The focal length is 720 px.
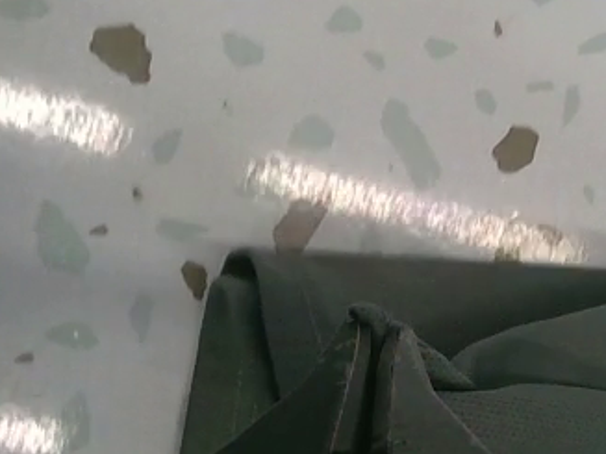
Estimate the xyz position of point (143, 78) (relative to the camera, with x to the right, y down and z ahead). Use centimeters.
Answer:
(-4.6, -4.4, 22.4)

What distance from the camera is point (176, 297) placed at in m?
0.23

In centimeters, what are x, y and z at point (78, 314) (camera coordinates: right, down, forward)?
(-6.5, 2.6, 22.4)

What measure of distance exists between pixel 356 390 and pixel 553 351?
154 millimetres

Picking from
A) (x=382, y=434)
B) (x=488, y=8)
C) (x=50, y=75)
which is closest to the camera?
(x=382, y=434)

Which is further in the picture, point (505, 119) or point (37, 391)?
point (505, 119)

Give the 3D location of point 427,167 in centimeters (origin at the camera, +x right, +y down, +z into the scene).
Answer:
(4.2, -2.0, 24.0)

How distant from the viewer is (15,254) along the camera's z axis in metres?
0.22

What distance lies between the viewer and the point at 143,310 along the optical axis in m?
0.23

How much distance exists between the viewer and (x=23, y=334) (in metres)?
0.22

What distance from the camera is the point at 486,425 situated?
0.22 metres

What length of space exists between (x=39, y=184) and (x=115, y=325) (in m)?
0.05

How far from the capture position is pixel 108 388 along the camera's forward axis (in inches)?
8.93

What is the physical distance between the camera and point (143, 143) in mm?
225

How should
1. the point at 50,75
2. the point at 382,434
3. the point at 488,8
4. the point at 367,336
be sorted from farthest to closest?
the point at 488,8 > the point at 50,75 > the point at 367,336 > the point at 382,434

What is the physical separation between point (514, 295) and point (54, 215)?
14.9 centimetres

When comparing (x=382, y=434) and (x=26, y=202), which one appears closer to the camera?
(x=382, y=434)

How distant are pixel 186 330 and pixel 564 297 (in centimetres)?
12.9

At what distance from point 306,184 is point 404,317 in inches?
2.12

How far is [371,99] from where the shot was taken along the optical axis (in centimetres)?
23.6

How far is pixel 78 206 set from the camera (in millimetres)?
223

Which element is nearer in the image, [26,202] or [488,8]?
[26,202]

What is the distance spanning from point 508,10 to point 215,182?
116mm
